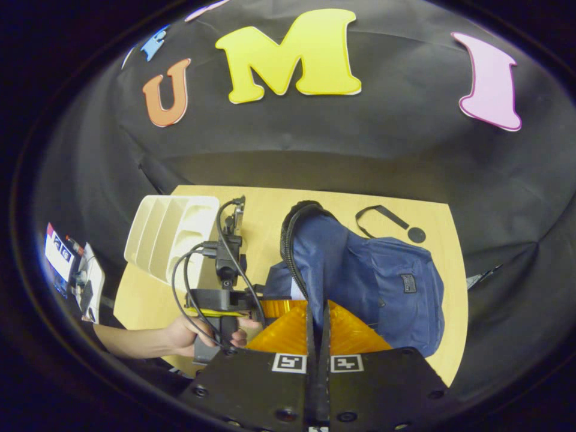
> Tell me how far into the scene the light wooden table at 452,282 sits, measured from the camera.
1. 354 mm
2. 1087 mm
3. 748 mm
4. 515 mm
1
> If I drew a straight line from the light wooden table at 452,282 to the thin black strap at 394,218, how long would it be?
1. 128 mm
2. 277 mm
2
> From the camera, how far is the spot at pixel 319,326?
1. 102 mm
2. 468 mm
3. 169 mm
4. 281 mm
1
> Which one's further back, the thin black strap at 394,218 or the spot at pixel 372,119?
1. the thin black strap at 394,218
2. the spot at pixel 372,119
1
> camera to the spot at pixel 294,329 distance pls
1. 96 mm
2. 63 mm
1
